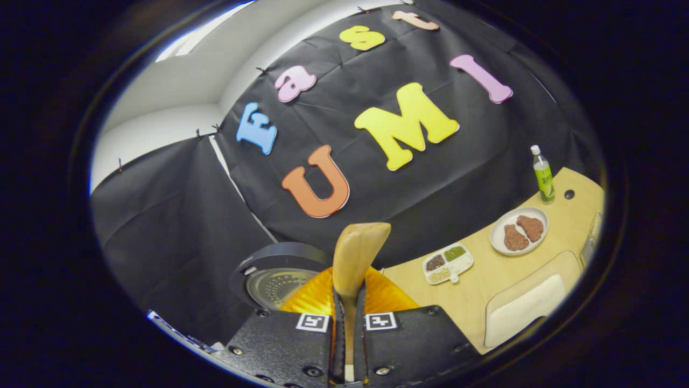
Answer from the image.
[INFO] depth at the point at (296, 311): 73 millimeters
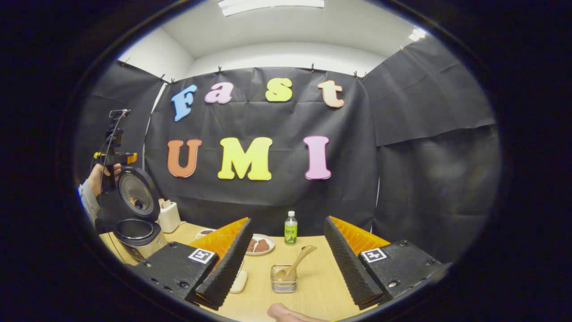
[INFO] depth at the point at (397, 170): 703 millimeters
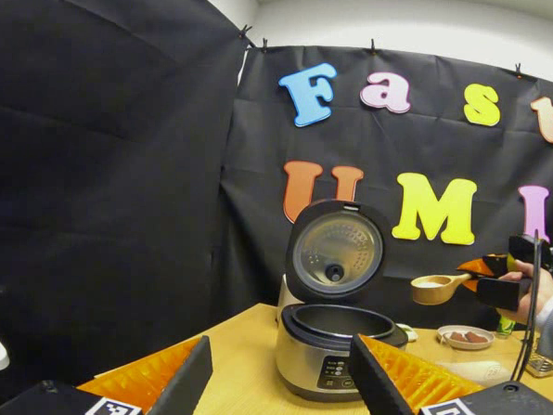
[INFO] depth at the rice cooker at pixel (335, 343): 402 millimeters
